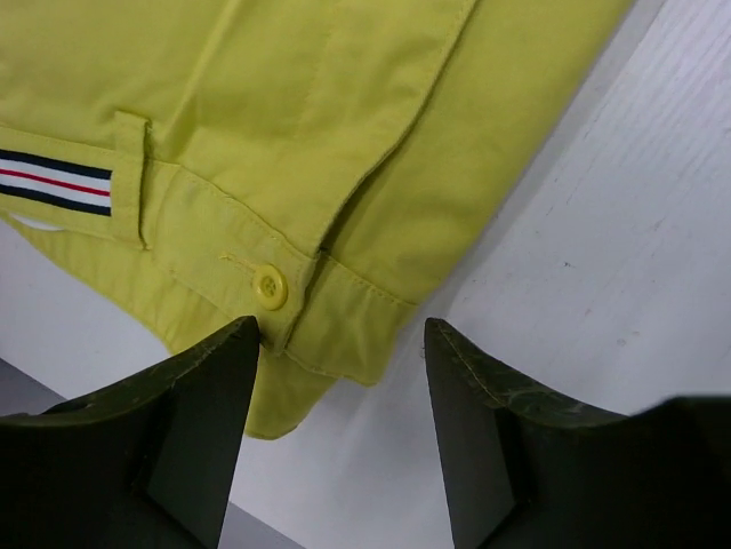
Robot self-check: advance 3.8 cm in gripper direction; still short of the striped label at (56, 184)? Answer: yes
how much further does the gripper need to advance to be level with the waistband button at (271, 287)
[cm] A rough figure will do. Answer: 1 cm
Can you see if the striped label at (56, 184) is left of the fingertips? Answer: yes
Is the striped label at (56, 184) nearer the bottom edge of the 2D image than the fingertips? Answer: no
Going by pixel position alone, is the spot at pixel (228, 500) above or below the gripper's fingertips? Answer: below
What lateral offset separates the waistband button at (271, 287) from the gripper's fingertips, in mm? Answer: left: 23 mm
